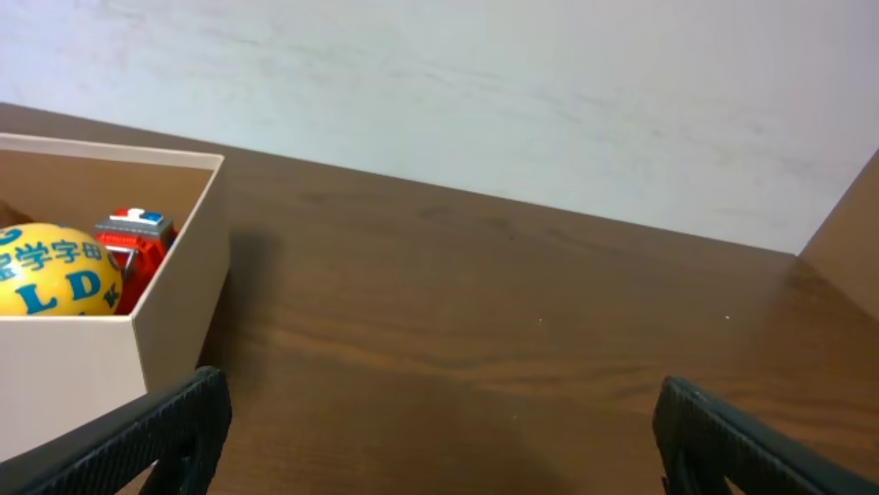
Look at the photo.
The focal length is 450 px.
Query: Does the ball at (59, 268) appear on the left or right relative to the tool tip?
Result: Left
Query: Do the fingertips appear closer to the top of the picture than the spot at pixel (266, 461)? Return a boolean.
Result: True
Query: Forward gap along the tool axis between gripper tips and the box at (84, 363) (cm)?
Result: 7.8 centimetres
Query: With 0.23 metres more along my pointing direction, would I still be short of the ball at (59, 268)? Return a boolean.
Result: False
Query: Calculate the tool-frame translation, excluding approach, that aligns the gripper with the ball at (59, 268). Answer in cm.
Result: Left 17.5 centimetres and down 2.4 centimetres
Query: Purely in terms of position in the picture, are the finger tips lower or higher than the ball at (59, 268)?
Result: Lower
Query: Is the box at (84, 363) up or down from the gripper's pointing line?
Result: Down
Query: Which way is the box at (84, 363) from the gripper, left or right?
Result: Left
